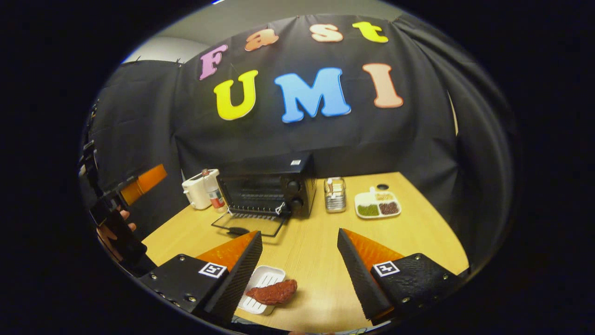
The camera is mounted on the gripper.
Measured from the camera, the small white tray @ (265, 278) is 24.6 cm away.
Between point (385, 165) and the plastic bottle @ (213, 191), the greater distance from the camera belongs to point (385, 165).
In this image, the depth of point (201, 83) is roughly 70.4 cm.
The distance separating point (403, 204) and point (346, 135) is roughly 42.8 cm.
The camera depth at point (326, 168) is 73.3 cm.
The small white tray @ (265, 278) and the plastic bottle @ (213, 191) sit about 42.2 cm from each other.
The 3D distance between point (403, 165) and point (385, 165) comes to 10.8 cm.
